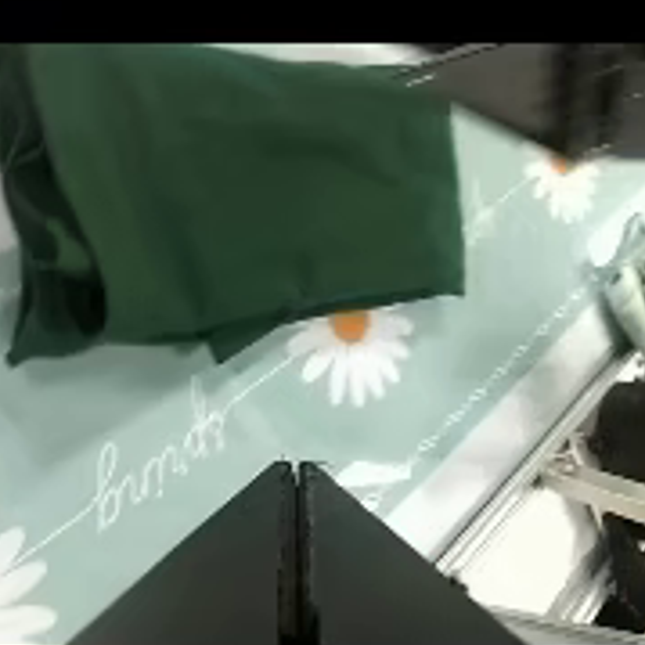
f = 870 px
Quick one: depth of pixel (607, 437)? About 73 cm.
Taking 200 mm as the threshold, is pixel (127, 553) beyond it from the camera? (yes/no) Yes.
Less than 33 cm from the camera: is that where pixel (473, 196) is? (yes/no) No.
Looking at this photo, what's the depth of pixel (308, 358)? About 54 cm.
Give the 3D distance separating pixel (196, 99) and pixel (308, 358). About 17 cm.
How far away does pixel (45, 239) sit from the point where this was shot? About 38 cm.
